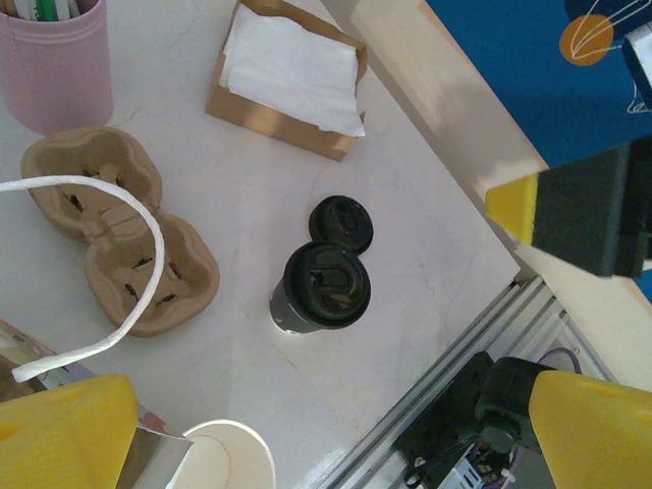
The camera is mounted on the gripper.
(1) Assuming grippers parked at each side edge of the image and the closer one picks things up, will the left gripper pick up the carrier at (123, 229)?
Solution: yes
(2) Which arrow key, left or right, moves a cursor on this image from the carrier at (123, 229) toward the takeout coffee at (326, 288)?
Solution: right
